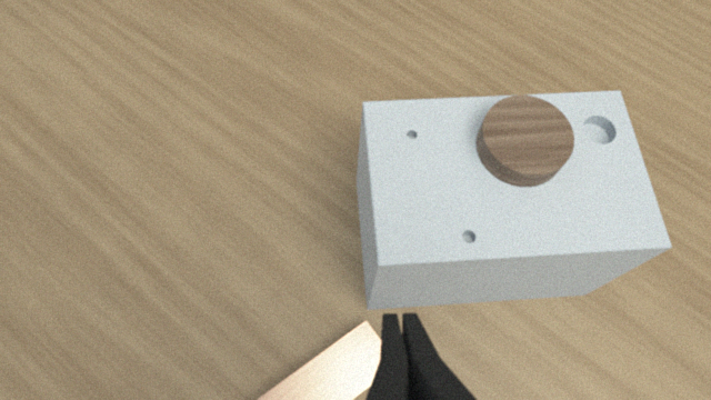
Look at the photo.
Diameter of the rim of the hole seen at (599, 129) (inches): 0.5
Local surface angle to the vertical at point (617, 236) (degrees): 90
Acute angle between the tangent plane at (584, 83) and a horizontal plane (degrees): 0
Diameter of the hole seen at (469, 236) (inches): 0.2
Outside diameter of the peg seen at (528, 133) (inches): 1.3
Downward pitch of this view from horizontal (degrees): 66
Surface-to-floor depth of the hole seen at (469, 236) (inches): 0.2
